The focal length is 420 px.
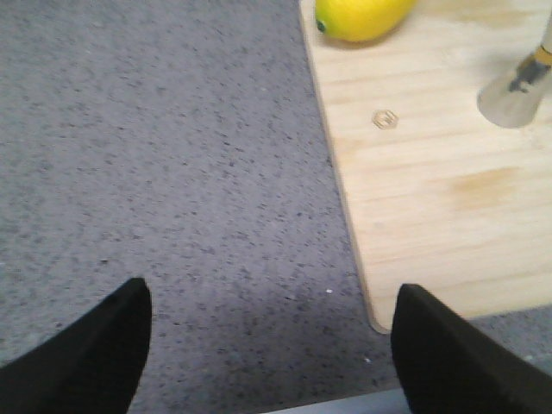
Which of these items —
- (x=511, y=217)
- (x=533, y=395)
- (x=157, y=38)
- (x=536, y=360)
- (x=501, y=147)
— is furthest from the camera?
(x=157, y=38)

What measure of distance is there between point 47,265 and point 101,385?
0.214m

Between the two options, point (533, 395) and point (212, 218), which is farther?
point (212, 218)

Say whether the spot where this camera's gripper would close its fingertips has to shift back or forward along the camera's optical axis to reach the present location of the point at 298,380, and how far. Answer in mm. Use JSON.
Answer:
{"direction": "forward", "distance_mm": 119}

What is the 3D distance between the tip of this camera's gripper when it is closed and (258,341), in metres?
0.139

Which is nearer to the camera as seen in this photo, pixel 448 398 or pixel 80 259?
pixel 448 398

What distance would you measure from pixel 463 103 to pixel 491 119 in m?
0.021

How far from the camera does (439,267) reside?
0.249 meters

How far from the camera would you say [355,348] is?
24.3 cm

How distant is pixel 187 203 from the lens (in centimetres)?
28.6

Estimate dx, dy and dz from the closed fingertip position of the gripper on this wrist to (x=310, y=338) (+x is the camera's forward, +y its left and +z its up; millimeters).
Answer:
(129, -20, -52)

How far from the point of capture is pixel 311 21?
340 mm

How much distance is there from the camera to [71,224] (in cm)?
27.9

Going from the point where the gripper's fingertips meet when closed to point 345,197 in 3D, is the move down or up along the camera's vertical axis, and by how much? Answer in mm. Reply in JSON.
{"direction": "up", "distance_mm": 28}

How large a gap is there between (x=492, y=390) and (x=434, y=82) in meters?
0.279

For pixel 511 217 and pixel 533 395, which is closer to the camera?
pixel 533 395

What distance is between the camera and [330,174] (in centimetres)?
29.8

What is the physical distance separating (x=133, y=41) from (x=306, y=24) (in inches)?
5.64

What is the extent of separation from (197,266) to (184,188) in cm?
5.7

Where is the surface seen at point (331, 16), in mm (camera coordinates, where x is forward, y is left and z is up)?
(298, -38, 120)

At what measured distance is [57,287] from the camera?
26.0cm

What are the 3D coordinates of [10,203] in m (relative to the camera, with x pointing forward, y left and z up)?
(0.286, 0.177, -0.009)

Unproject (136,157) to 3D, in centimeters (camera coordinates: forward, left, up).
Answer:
(30.3, 9.9, 2.3)

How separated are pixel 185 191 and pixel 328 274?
11.1 cm

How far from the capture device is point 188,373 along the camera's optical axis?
0.236 metres

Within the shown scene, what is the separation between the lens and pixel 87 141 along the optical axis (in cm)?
30.8

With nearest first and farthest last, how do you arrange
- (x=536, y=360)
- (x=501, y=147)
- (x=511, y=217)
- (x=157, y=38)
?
(x=536, y=360) < (x=511, y=217) < (x=501, y=147) < (x=157, y=38)
